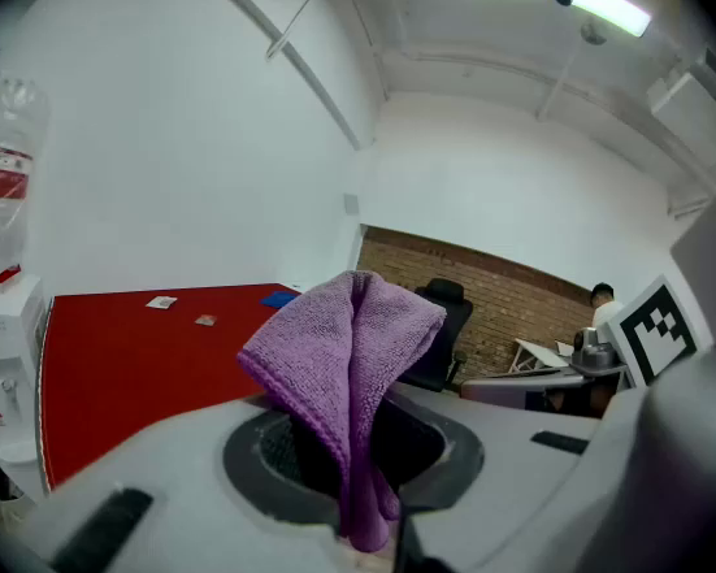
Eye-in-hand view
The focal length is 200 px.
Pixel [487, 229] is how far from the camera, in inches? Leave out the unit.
62.5

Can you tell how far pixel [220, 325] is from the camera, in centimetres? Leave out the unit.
56.6

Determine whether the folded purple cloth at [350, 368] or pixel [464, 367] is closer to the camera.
folded purple cloth at [350, 368]

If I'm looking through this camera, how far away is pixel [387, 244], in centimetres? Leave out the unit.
208.1

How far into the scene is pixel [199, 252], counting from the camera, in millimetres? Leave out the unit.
748

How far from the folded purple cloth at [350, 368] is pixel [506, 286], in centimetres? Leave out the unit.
217.7

